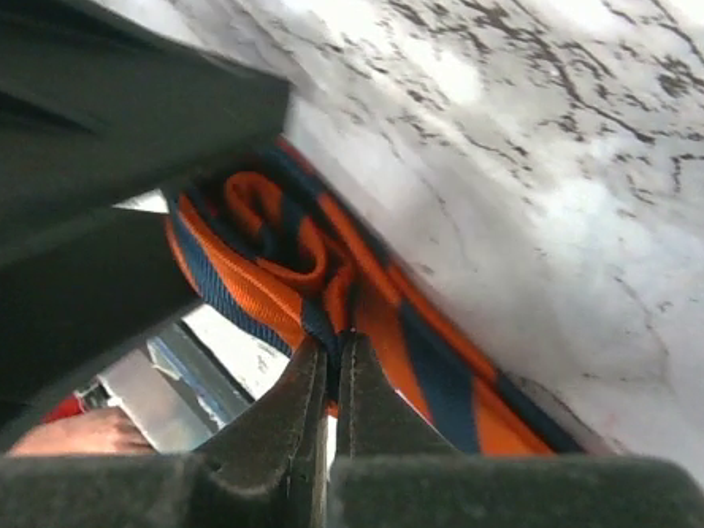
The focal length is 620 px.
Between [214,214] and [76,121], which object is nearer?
[76,121]

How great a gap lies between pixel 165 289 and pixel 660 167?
0.129 m

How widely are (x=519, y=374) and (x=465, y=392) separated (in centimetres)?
1.3

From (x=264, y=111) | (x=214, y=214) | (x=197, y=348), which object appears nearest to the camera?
(x=264, y=111)

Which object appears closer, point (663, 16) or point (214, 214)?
point (663, 16)

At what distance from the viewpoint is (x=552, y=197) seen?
0.330 ft

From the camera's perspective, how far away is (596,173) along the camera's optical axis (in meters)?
0.092

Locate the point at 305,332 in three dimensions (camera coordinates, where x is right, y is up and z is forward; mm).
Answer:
(-10, -15, 137)

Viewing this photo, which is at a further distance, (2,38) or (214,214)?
(214,214)

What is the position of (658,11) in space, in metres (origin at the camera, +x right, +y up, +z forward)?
(0.036, 0.030, 0.072)

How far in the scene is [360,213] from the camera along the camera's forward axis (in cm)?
14.5

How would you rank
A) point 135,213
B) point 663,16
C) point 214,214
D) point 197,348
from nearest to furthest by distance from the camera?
point 663,16, point 214,214, point 135,213, point 197,348

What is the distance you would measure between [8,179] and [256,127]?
43 mm

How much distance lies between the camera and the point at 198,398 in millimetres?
405

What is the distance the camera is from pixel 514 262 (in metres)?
0.116

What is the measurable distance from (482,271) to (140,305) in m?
0.093

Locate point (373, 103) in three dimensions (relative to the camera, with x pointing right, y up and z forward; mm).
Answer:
(4, 31, 119)

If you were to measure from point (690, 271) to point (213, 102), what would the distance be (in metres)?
0.086

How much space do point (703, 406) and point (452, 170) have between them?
59mm

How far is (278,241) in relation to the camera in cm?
14.9

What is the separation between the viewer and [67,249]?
16.9cm

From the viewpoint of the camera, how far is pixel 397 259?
14.5cm

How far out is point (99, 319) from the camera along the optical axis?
163 mm
